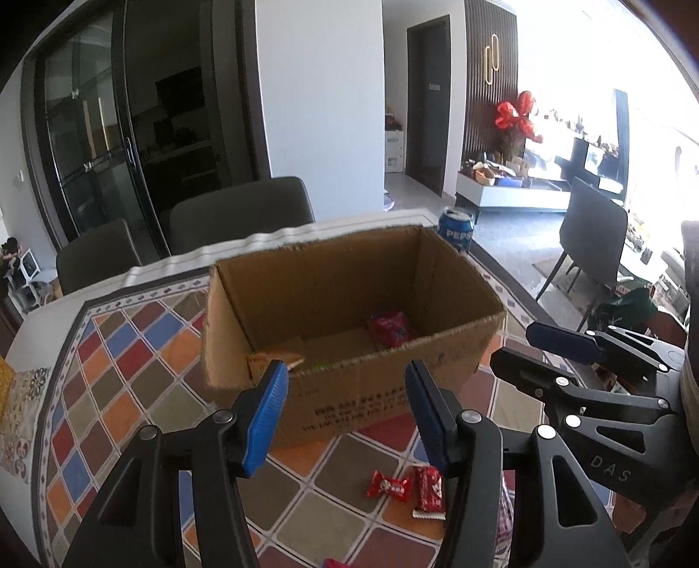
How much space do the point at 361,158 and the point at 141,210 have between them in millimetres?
1272

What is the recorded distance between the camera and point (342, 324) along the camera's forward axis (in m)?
0.35

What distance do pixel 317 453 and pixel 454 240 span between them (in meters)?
0.37

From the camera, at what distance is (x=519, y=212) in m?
2.39

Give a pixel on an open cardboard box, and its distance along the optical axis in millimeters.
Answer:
(367,393), 195 millimeters

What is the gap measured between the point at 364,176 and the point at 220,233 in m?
0.97

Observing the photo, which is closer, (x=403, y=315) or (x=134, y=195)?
(x=403, y=315)

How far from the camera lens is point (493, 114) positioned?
1.80 metres

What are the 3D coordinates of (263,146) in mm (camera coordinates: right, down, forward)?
(-388, -707, 1077)

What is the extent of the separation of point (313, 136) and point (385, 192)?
112.2 cm

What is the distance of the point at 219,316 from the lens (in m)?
0.22

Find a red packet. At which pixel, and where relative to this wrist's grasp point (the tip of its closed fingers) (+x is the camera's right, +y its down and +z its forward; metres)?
[391, 328], offset (0.054, 0.002, 0.184)

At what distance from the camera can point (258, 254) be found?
0.25 meters

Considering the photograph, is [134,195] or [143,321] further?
[134,195]

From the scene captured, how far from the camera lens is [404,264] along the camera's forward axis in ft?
1.02

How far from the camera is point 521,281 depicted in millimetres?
1565

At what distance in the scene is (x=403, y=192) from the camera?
2.76 meters

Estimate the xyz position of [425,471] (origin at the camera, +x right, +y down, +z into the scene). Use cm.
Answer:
(7.6, 16.7, 21.1)

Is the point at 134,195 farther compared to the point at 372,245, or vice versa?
the point at 134,195

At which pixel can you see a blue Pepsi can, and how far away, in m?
[455,234], 0.403 m
